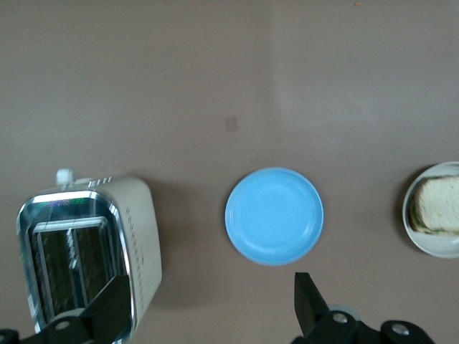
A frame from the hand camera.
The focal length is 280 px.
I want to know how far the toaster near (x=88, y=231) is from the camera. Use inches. About 16.1 inches.
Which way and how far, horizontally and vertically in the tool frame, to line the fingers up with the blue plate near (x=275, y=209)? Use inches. Shift 3.9 inches to the right and 1.7 inches down.
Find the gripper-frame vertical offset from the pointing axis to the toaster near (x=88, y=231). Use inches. In the gripper frame, the vertical correction needed to align with the toaster near (x=88, y=231) is 1.7 inches down.
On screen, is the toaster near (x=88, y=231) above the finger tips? Yes.
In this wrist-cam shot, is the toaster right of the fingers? no
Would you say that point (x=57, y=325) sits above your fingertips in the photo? No.
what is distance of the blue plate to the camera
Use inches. About 22.5 inches.
